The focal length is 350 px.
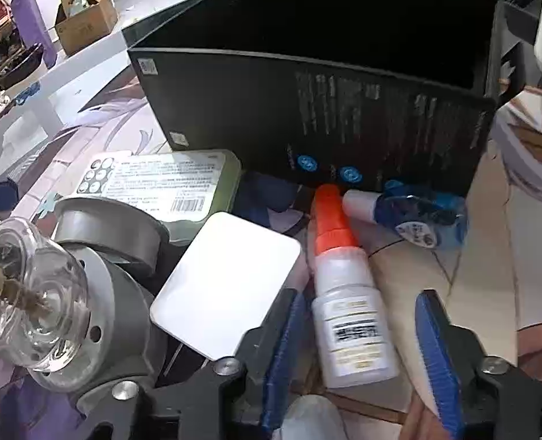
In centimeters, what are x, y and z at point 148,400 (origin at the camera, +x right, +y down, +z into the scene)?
(-3.2, 4.2, 7.3)

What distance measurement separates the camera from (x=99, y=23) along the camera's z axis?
5.518 ft

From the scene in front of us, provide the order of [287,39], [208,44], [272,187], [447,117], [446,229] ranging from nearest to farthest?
[447,117] → [446,229] → [272,187] → [208,44] → [287,39]

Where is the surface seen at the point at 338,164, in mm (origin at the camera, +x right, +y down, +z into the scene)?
(30, -24, 153)

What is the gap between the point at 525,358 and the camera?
0.344ft

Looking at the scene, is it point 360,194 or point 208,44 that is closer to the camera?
point 360,194

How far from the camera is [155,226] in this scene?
0.148 metres

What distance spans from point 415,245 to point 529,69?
21.4cm

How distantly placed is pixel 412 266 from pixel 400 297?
1.6cm

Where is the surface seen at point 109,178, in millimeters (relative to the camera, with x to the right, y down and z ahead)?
(-96, -24, 191)

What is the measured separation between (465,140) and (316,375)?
0.103m

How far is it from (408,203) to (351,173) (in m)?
0.031

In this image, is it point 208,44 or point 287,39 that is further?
point 287,39

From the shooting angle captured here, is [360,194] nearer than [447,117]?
No

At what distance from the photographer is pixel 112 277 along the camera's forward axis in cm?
11.6

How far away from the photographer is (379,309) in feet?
0.370

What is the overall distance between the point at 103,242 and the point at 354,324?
0.098 meters

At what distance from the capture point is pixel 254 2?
8.70 inches

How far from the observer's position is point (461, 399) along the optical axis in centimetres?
6.1

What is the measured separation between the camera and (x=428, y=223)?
0.128 metres

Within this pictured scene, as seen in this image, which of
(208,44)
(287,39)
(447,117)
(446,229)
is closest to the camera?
(447,117)

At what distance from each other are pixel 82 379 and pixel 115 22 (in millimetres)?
2412

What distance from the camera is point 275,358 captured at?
8.4 cm
